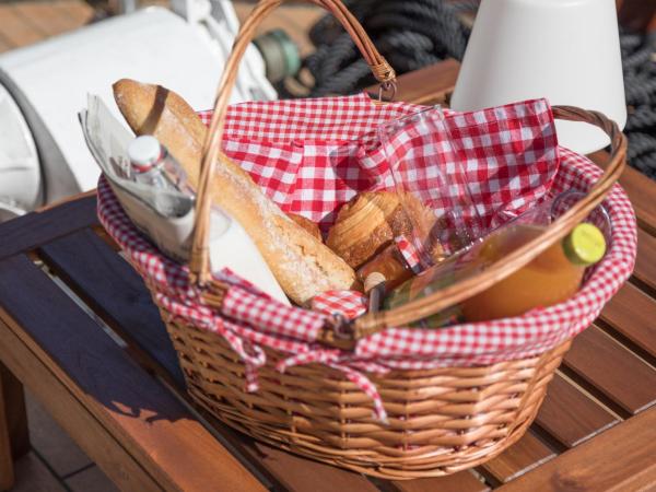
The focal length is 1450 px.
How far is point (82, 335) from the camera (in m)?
1.312
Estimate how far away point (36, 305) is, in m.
1.339
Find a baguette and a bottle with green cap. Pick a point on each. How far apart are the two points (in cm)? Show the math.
Baguette: pixel (236, 192), depth ≈ 123.4 cm
Bottle with green cap: pixel (514, 288), depth ≈ 108.5 cm
Gap across the image ≈ 23.0 cm
Depth gap = 123.4 − 108.5 = 14.9 cm
Straight-line distance = √(gap across the image² + depth gap²) = √(23.0² + 14.9²) = 27.4 cm
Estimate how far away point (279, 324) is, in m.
1.035
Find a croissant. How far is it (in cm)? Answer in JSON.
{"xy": [366, 226], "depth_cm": 131.5}
